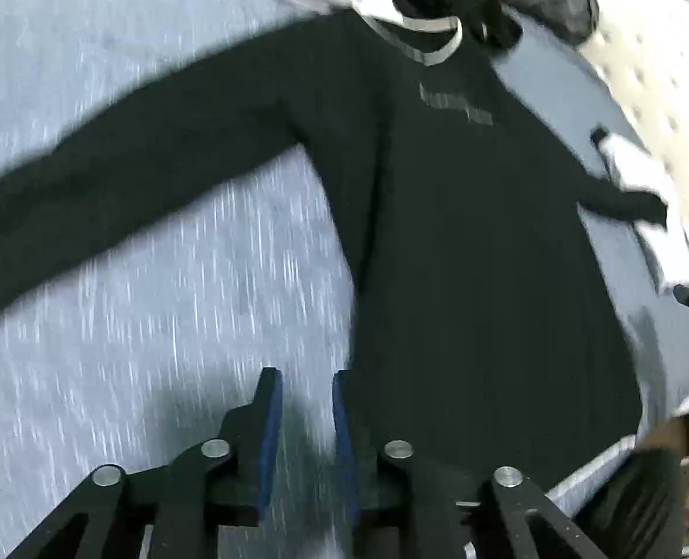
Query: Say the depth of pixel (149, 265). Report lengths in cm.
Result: Roughly 20.3 centimeters from the viewpoint.
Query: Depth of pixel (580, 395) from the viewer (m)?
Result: 0.310 meters, roughly.
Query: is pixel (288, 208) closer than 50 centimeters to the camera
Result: yep
